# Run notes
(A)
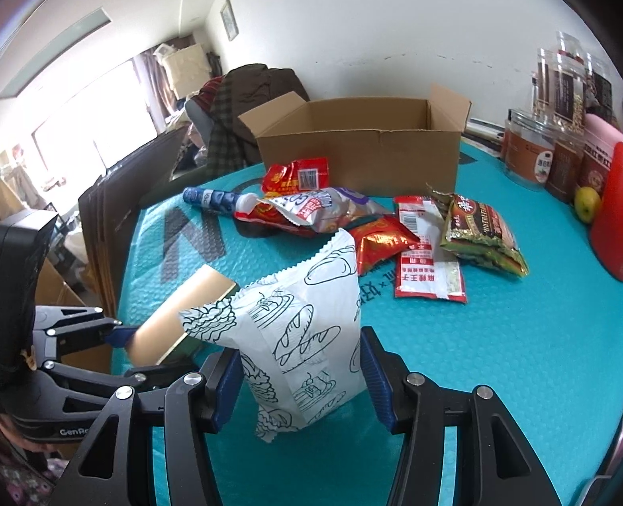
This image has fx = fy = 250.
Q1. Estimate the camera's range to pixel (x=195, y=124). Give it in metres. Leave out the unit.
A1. 0.725

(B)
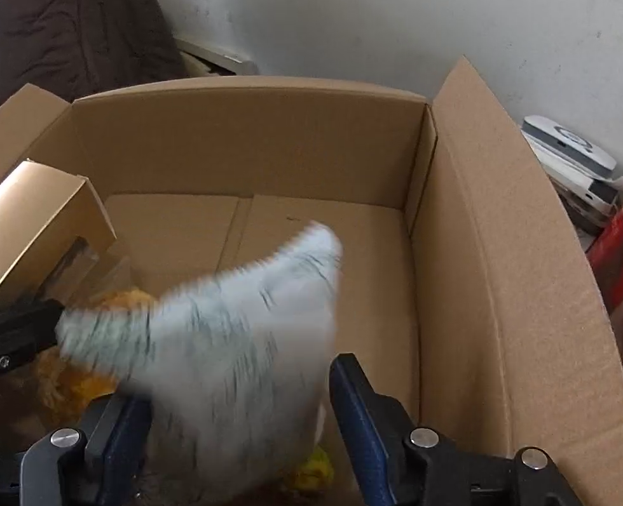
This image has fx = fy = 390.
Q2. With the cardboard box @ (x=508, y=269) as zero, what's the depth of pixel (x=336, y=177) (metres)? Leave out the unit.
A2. 0.143

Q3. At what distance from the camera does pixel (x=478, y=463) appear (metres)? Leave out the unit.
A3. 0.071

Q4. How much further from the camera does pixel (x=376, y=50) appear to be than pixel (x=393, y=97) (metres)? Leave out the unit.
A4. 0.254

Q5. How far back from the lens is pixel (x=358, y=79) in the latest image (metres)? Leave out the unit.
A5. 0.522

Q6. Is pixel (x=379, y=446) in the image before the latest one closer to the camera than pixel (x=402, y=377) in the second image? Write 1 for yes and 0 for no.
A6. 1

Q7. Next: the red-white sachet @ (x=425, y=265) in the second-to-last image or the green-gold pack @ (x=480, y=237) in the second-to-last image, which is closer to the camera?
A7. green-gold pack

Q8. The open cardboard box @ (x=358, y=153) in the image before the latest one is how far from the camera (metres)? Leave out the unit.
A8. 0.244

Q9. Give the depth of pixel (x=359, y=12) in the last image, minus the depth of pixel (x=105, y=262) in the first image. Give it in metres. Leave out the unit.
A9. -0.355

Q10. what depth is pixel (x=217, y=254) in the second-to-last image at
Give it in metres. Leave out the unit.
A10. 0.256

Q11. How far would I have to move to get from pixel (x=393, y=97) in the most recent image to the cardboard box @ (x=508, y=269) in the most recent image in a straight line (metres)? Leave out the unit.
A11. 0.136

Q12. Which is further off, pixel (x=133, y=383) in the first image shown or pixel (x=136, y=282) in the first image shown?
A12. pixel (x=136, y=282) in the first image shown

